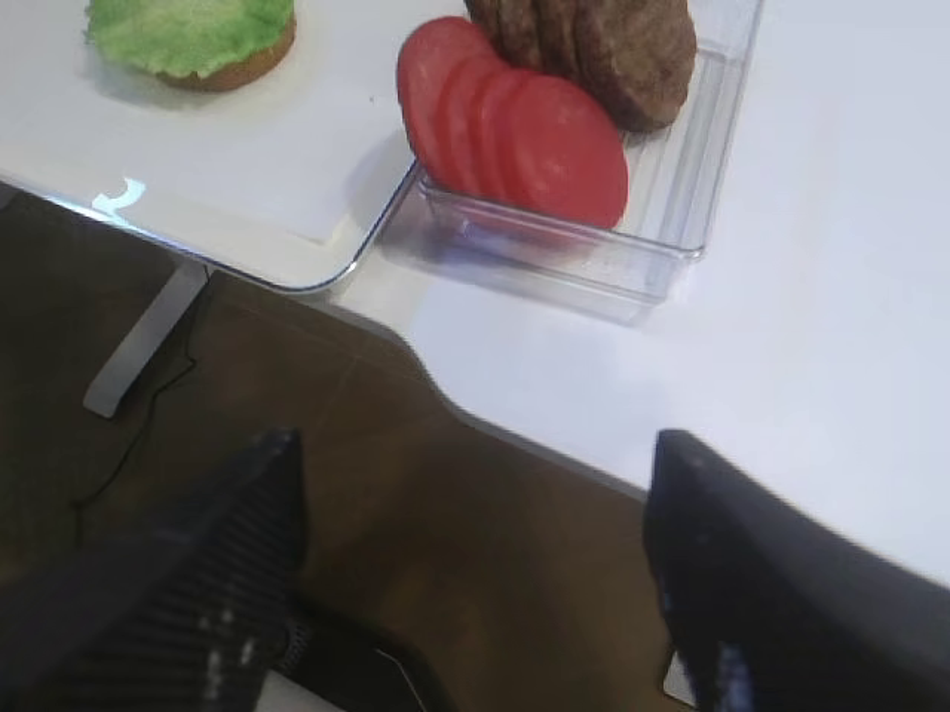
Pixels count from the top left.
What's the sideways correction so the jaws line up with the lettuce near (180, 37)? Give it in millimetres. 166 millimetres left
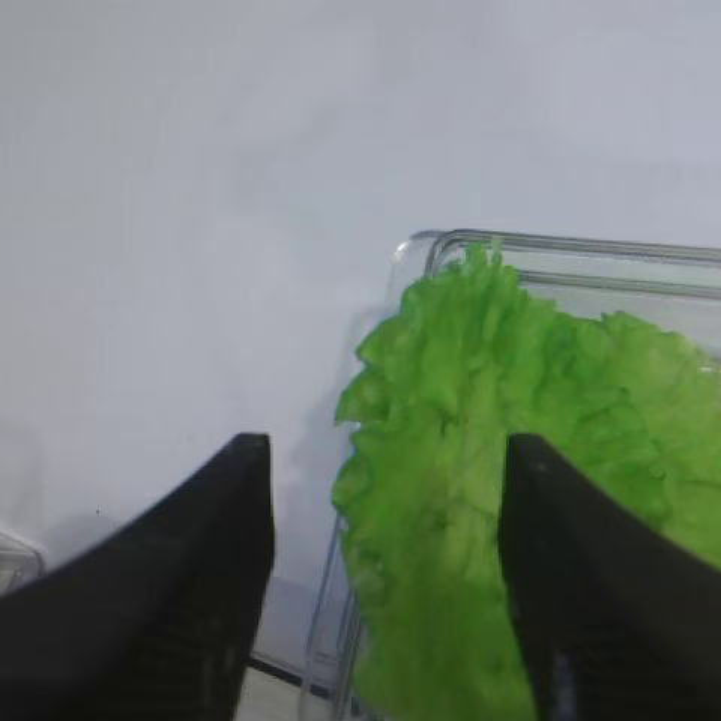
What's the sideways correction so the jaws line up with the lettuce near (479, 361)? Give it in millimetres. 24 millimetres right
